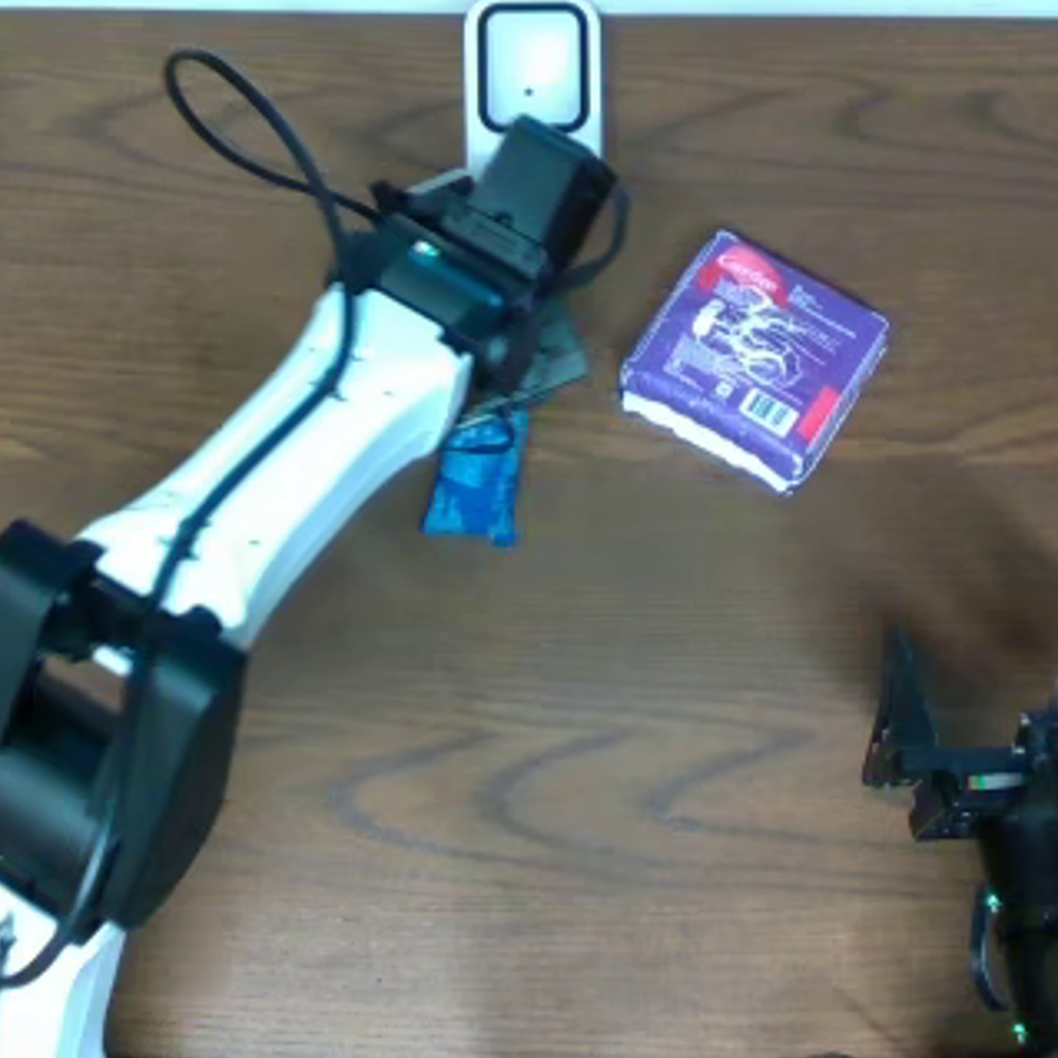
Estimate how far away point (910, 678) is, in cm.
73.1
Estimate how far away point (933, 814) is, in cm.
71.3
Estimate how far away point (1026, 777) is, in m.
0.69
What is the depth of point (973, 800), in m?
0.69
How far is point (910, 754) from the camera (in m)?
0.70
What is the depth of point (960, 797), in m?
0.69
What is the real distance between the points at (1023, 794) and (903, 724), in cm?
6.0
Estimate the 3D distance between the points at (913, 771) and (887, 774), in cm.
1.2
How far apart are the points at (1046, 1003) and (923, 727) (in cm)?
13.0
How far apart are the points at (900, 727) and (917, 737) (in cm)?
0.9
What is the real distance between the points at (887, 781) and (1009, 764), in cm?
5.7
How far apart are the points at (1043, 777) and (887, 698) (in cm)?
8.8
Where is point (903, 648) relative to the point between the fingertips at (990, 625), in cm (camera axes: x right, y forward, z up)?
-4.9, -1.8, -1.0
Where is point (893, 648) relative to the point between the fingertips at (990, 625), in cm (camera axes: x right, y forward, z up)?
-5.2, -1.1, -1.1
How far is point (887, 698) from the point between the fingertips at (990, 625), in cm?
6.5
